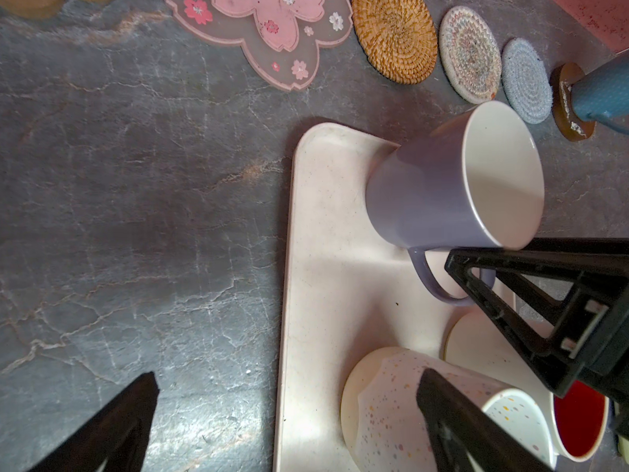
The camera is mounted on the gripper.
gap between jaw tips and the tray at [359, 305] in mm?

137

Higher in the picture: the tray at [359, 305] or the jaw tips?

the tray at [359, 305]

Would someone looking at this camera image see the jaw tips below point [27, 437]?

no

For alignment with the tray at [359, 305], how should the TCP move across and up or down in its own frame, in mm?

61 to the right, 59 down

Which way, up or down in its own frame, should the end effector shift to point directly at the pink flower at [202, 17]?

up

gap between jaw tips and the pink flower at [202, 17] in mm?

219

